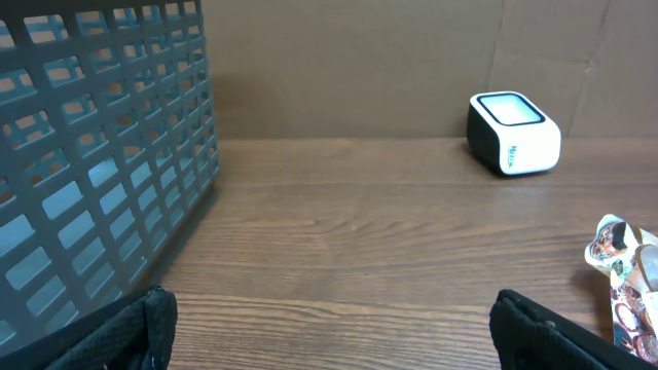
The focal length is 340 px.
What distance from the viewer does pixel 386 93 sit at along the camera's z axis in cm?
58.2

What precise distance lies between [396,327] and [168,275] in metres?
0.232

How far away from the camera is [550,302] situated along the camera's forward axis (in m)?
0.287

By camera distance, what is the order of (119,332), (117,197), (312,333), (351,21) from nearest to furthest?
(119,332)
(117,197)
(312,333)
(351,21)

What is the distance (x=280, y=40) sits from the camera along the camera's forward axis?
56.4 centimetres

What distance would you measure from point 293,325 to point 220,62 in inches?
19.42

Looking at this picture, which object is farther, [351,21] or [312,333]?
[351,21]

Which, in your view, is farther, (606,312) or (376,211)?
(376,211)

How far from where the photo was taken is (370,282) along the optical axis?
31.9 cm

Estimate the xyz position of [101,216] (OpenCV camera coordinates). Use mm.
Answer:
(-160, 21, 231)

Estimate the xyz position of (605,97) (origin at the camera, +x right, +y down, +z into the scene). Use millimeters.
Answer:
(442, -143, 532)

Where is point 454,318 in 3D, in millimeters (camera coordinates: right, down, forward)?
(105, 111, 280)

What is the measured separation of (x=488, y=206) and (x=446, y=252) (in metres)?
0.109

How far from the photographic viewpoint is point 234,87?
619 mm

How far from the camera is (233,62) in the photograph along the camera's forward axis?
595 mm

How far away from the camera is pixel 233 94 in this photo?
62.5 centimetres

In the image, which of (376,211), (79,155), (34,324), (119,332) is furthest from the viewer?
(376,211)

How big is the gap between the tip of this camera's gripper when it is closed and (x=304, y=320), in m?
0.210

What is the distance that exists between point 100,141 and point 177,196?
0.113 metres

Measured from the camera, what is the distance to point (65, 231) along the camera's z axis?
8.51 inches

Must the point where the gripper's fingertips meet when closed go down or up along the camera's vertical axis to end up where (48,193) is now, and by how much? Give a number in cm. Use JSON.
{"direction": "up", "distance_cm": 2.9}

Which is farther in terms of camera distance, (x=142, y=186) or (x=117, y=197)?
(x=142, y=186)

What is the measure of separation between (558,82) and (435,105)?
192 mm

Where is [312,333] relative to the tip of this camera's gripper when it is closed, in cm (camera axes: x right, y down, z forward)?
(-1.4, 8.8, 18.0)

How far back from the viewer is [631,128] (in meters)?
0.551

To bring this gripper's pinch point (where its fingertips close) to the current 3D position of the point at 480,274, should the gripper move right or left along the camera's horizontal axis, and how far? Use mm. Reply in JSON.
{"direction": "right", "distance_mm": 145}

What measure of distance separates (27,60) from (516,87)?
602 mm
